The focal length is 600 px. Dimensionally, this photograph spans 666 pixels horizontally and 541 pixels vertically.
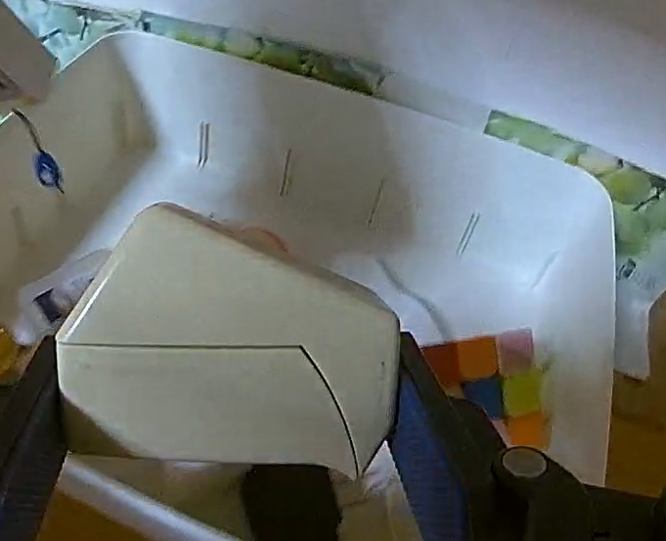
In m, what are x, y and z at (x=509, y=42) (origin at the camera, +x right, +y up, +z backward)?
(0.091, 0.110, -0.279)

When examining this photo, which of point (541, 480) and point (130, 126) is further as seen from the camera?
point (130, 126)

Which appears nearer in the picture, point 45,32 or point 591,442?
point 591,442

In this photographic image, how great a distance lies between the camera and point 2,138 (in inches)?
10.45

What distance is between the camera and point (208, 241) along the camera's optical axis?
94 mm

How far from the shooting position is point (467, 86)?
11.97 inches

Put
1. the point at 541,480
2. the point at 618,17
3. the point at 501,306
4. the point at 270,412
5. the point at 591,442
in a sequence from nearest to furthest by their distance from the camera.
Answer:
the point at 541,480, the point at 270,412, the point at 591,442, the point at 618,17, the point at 501,306

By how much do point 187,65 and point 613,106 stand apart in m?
0.24

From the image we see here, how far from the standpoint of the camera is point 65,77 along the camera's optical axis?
300 millimetres

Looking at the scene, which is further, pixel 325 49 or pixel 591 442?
pixel 325 49

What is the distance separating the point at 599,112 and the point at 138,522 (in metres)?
0.29

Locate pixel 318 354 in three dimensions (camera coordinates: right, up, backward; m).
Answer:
(-0.002, -0.014, -0.099)

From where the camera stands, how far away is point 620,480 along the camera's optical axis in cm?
29.6

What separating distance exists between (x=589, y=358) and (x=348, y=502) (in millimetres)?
123

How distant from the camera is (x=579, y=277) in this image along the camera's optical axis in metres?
0.30

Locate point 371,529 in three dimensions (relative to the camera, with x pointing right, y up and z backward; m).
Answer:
(0.021, -0.117, -0.256)

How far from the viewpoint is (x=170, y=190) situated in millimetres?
371

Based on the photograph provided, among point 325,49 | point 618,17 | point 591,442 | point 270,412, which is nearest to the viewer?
point 270,412

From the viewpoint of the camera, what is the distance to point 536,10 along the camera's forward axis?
262 millimetres

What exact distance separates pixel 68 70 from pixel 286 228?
16.0cm

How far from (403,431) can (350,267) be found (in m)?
0.25

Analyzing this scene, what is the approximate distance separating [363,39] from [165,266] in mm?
246

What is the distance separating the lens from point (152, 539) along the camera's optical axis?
0.786 feet
